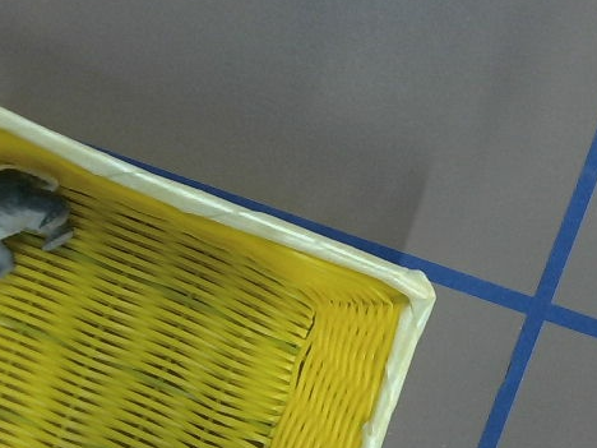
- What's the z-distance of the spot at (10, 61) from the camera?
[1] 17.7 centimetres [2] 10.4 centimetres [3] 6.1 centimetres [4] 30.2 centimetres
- 4
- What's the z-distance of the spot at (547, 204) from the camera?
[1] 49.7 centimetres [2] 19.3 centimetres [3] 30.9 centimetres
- 3
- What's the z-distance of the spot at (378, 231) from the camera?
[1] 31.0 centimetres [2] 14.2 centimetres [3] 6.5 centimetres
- 1
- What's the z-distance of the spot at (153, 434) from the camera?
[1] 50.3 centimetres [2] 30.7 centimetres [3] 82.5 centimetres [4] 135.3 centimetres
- 2
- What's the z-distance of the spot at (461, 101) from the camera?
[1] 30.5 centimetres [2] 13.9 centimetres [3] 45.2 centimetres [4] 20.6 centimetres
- 1
